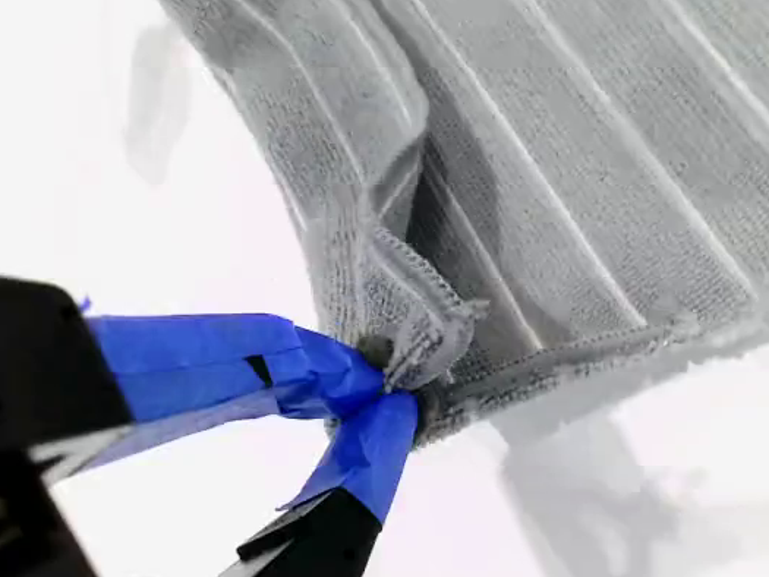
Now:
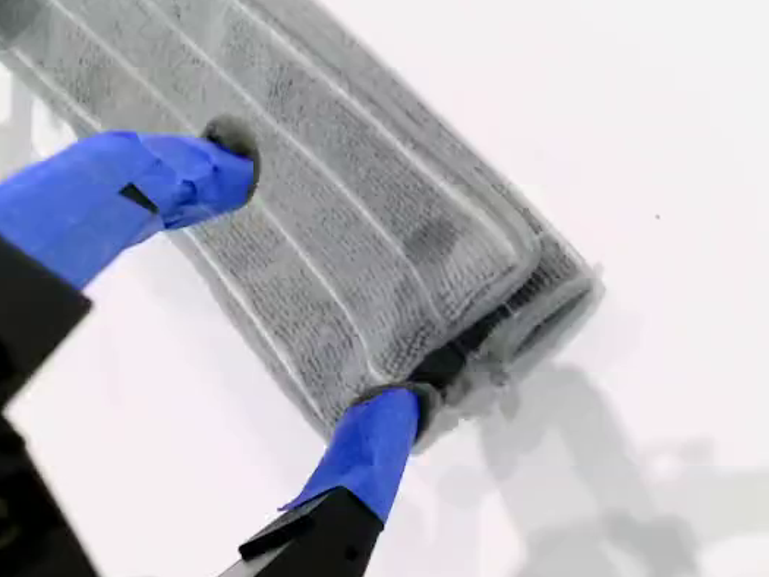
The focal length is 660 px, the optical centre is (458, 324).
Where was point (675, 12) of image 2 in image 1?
out of view
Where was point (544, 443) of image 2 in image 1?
out of view
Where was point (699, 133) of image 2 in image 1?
out of view
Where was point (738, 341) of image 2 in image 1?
out of view
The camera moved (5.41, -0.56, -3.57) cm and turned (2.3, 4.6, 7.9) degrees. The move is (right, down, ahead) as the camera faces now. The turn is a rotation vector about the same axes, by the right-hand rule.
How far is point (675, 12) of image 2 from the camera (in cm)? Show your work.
Same point in image 1: out of view, so can't triangulate
Depth by eye ≈ 16.8 cm
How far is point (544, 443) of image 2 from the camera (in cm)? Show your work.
Same point in image 1: out of view, so can't triangulate
Depth by eye ≈ 20.3 cm
